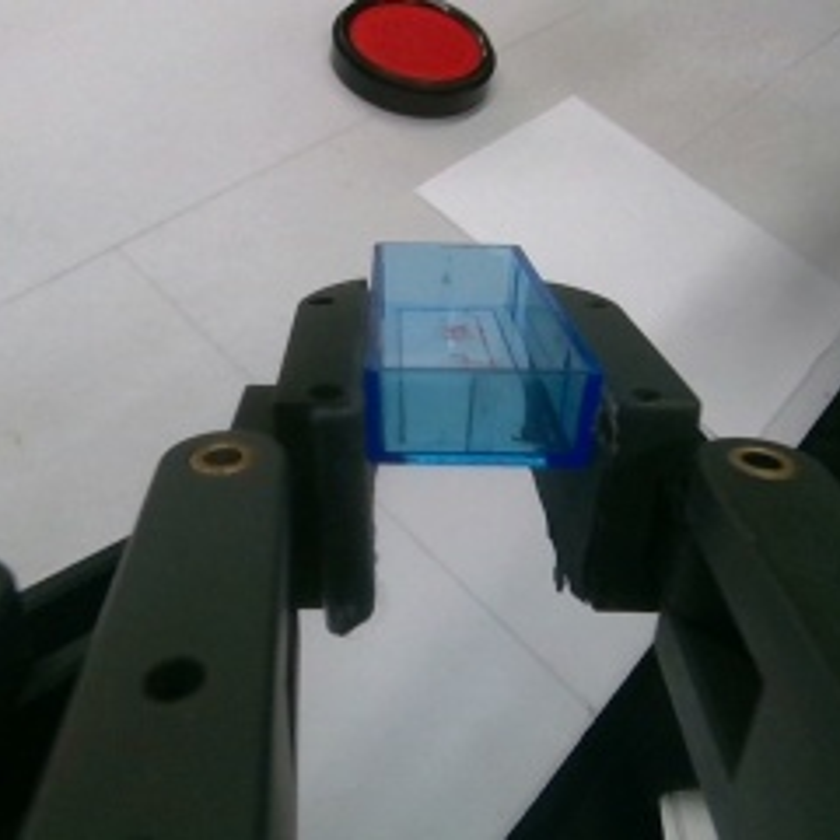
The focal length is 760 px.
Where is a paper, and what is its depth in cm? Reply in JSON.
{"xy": [565, 190], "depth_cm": 30.0}
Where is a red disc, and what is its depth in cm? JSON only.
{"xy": [411, 40], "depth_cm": 31.4}
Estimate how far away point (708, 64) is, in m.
0.370
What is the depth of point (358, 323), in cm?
10.2
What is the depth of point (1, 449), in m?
0.201
